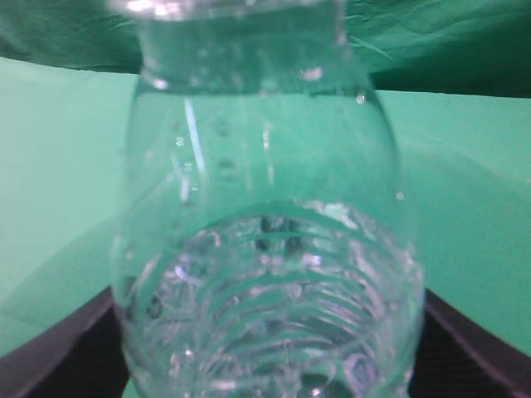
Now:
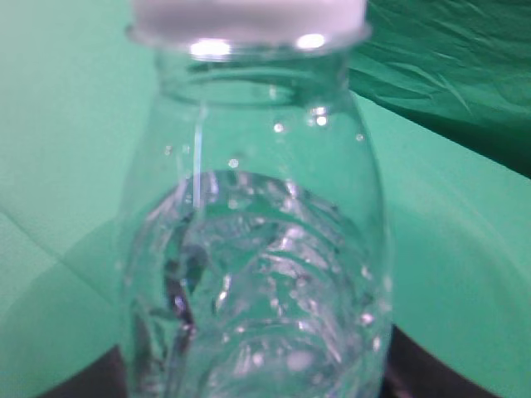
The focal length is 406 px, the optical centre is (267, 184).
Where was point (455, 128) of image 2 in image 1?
[384, 79]
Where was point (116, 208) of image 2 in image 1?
[54, 246]
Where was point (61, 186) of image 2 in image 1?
out of view
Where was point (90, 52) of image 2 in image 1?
[11, 130]
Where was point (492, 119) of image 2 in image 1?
[413, 56]
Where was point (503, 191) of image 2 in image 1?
[447, 111]
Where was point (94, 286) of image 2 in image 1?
[41, 323]
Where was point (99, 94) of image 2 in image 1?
[24, 159]
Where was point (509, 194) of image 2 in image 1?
[454, 111]
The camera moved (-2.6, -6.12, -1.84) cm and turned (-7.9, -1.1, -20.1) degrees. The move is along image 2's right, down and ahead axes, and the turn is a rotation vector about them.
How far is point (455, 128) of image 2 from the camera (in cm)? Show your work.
Same point in image 1: (384, 79)
Lens distortion: small
Corrected for the turn = (384, 79) rotated by (7.9, 1.1, 20.1) degrees = (437, 68)
Shift in y = 68 - 128 = -60 px
Pixels from centre = 68 - 184 = -116 px
Depth = (focal length * move down - pixels from centre * move ahead) / shift = (406 * (-6.12) - (-116) * (-1.84)) / (-60) = (-2484.72 - 213.44) / (-60) = -2698.16 / (-60) = 45.0 cm
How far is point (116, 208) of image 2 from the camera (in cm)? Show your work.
Same point in image 1: (54, 246)
Lens distortion: small
Corrected for the turn = (54, 246) rotated by (7.9, 1.1, 20.1) degrees = (65, 116)
Shift in y = 116 - 208 = -92 px
Pixels from centre = 116 - 184 = -68 px
Depth = (focal length * move down - pixels from centre * move ahead) / shift = (406 * (-6.12) - (-68) * (-1.84)) / (-92) = (-2484.72 - 125.12) / (-92) = -2609.84 / (-92) = 28.4 cm
